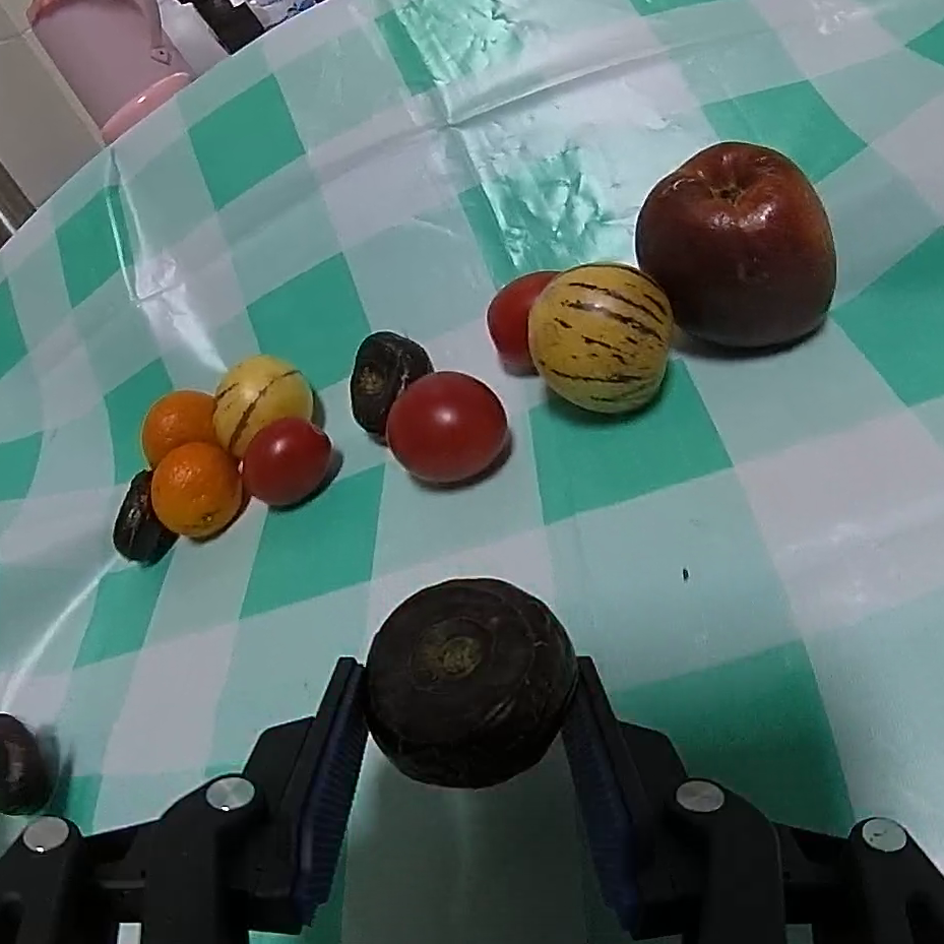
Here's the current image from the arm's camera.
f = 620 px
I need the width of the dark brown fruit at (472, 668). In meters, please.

0.036 m.

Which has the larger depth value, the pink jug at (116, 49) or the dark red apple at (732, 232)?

The pink jug.

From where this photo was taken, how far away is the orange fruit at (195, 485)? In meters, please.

0.233 m.

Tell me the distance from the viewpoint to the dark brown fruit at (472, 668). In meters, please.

0.103 m.

